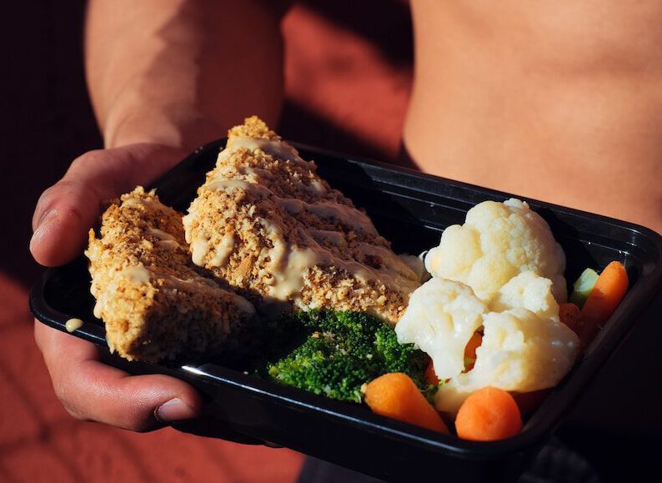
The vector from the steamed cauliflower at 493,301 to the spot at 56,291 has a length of 16.4 centimeters.
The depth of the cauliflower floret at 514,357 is 37.0 centimeters.
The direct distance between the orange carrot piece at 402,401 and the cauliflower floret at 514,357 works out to 4.0 centimeters.
